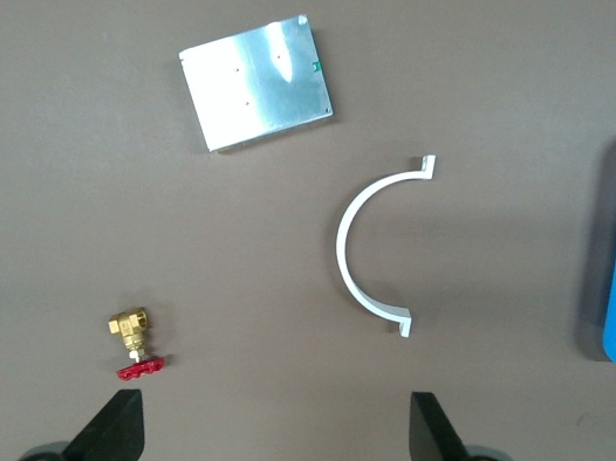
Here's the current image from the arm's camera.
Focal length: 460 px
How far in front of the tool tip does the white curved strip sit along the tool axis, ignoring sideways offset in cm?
Approximately 33.5 cm.

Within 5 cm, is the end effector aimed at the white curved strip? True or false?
False.

